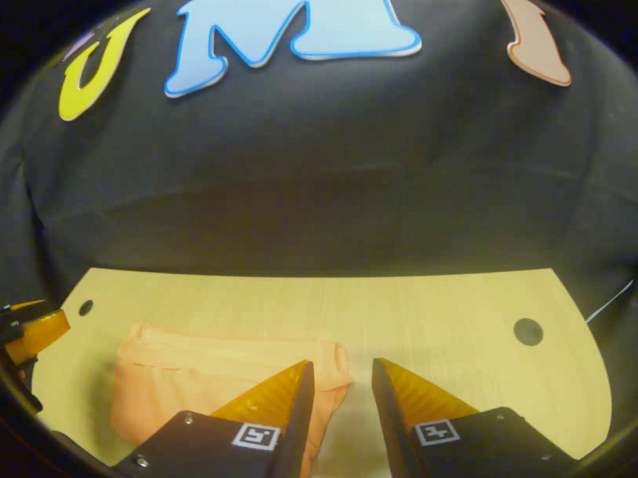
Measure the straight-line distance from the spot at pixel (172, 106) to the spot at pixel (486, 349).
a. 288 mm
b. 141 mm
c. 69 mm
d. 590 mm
d
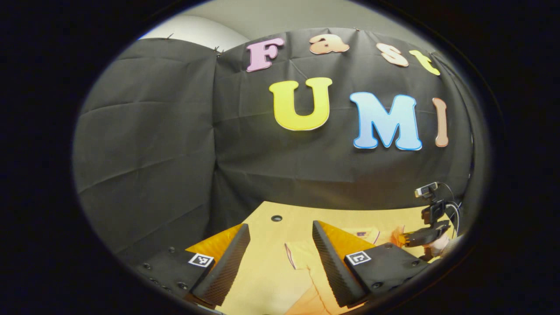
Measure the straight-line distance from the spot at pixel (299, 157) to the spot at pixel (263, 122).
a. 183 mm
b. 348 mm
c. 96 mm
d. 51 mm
a
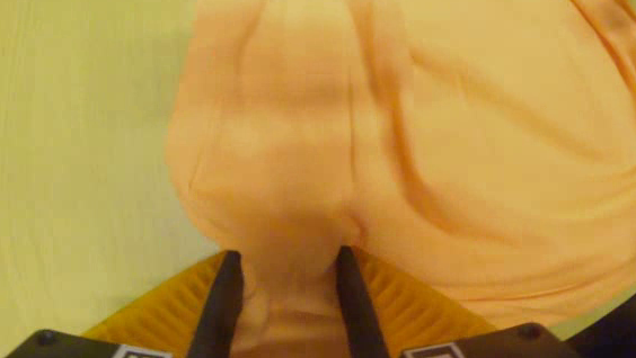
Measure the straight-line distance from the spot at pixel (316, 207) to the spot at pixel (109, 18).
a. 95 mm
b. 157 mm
b
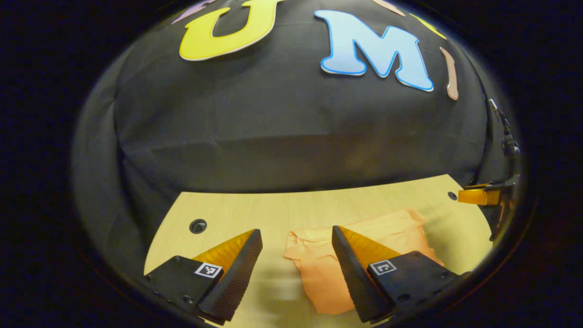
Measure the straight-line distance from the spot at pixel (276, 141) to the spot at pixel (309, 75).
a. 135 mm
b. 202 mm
b
